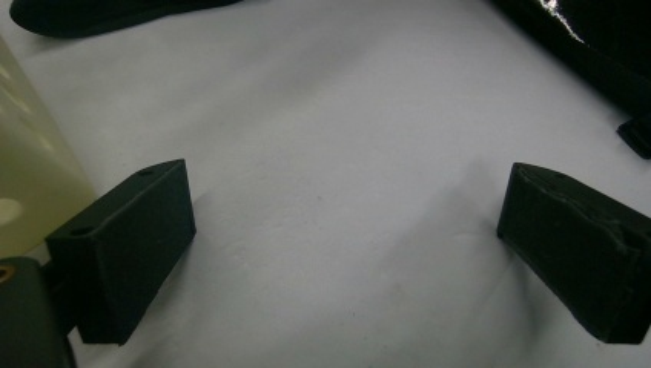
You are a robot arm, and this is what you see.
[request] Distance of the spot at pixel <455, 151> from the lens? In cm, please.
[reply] Maybe 11.1 centimetres.
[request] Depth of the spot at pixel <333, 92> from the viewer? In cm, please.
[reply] 11.9 centimetres, roughly.
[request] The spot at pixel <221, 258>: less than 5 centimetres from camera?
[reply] no
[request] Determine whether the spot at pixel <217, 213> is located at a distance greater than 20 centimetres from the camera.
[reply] no
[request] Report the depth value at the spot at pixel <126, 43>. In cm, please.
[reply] 12.6 centimetres or so.
